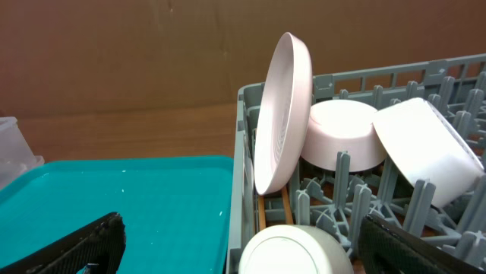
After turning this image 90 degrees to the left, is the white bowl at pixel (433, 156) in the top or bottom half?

top

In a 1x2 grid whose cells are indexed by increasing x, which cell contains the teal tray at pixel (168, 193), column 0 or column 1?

column 0

